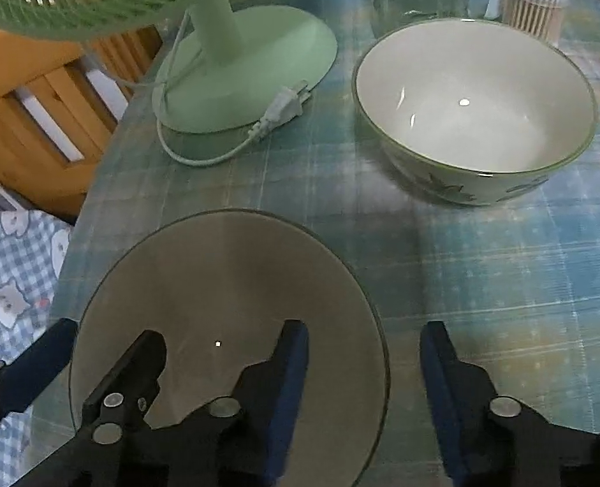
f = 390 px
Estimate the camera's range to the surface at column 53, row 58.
That's 40.2 cm.
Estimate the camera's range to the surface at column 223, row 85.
That's 28.7 cm.
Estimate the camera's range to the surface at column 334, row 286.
That's 13.2 cm.
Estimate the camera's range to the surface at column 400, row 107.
That's 19.8 cm.
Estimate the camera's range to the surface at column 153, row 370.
That's 12.3 cm.
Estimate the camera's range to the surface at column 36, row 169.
That's 61.8 cm.
